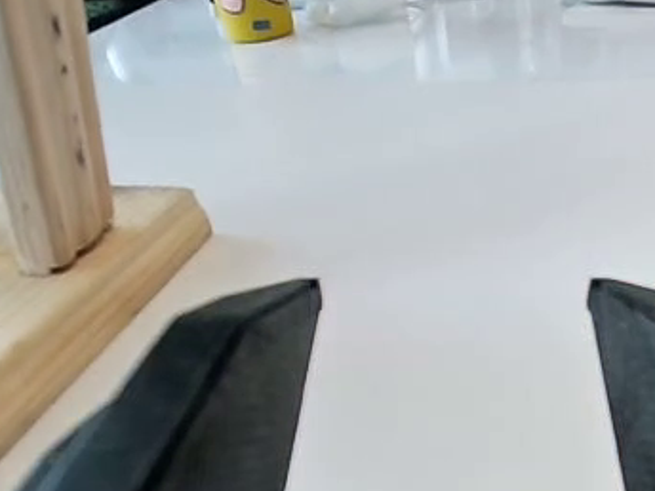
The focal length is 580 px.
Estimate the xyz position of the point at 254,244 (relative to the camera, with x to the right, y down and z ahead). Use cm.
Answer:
(-3.2, 0.0, 27.4)

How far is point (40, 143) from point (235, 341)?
0.180 metres

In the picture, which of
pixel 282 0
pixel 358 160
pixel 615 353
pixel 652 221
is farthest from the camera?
pixel 282 0

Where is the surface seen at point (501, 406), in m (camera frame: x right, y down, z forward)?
(0.051, 0.048, 0.163)

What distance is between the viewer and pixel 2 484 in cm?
18.5

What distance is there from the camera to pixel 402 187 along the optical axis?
293 millimetres

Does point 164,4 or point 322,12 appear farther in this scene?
point 164,4

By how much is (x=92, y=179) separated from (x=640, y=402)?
0.226 m

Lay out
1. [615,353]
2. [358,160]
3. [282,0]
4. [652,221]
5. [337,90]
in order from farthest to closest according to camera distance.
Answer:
[282,0]
[337,90]
[358,160]
[652,221]
[615,353]

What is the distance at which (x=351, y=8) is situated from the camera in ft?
2.082

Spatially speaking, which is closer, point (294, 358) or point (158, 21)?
point (294, 358)

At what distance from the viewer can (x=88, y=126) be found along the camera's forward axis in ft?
0.795

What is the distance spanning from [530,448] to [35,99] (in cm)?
19.6

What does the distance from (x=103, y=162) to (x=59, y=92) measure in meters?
0.034

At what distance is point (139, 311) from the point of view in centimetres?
24.6

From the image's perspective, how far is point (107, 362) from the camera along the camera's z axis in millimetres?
222

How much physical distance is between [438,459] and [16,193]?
0.577ft

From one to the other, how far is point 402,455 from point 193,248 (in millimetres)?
153

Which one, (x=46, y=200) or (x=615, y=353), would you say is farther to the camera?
(x=46, y=200)

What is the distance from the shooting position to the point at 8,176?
229mm

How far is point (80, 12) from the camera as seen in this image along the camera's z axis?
0.228m

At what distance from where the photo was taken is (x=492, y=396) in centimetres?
16.7

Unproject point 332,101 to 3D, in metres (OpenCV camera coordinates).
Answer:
(0.005, -0.101, 0.419)
